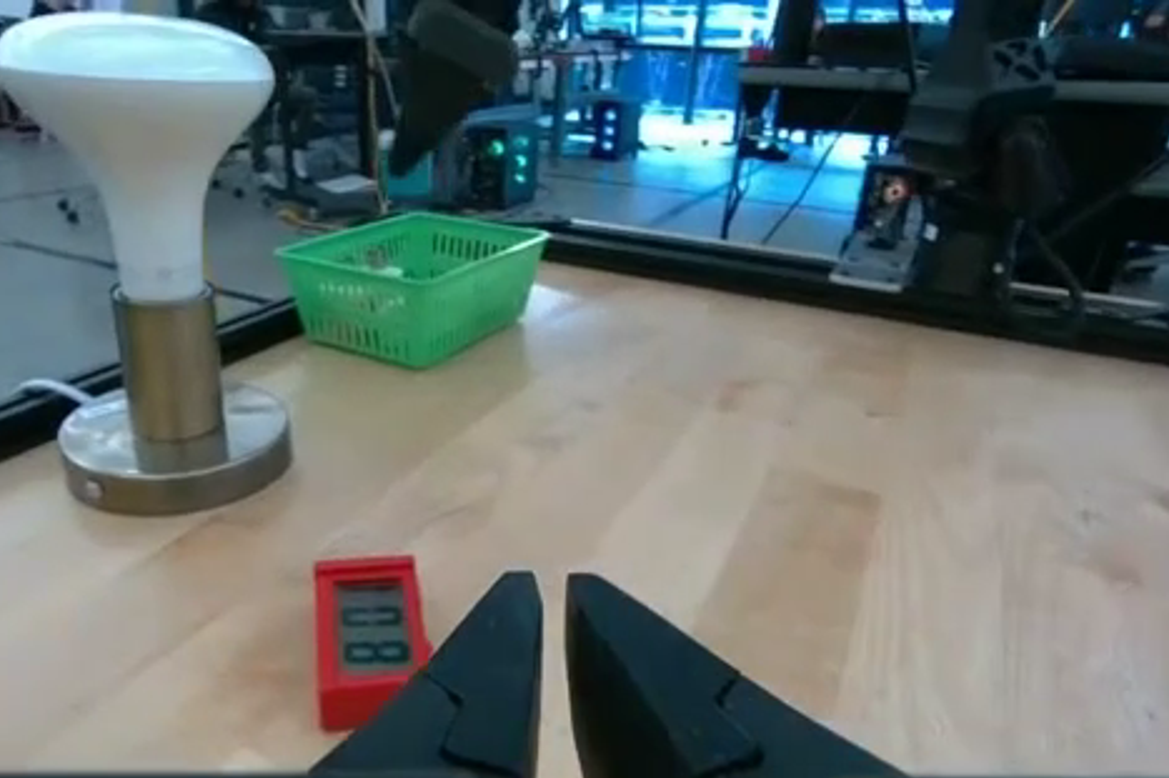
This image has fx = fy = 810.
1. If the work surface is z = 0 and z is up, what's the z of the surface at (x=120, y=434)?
1.7 centimeters
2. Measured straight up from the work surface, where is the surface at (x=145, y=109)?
14.8 centimeters
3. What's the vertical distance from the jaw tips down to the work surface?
10.9 centimeters
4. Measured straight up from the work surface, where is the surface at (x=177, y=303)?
7.5 centimeters
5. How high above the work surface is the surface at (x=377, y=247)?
3.7 centimeters
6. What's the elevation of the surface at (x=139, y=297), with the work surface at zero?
7.7 centimeters
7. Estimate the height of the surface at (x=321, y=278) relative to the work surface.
4.2 centimeters
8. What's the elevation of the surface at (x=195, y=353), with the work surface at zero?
5.4 centimeters
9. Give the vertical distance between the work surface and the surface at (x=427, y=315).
3.1 centimeters
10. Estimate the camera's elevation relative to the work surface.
17.8 centimeters
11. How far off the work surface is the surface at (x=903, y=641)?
0.0 centimeters
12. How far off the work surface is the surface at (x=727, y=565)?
0.0 centimeters
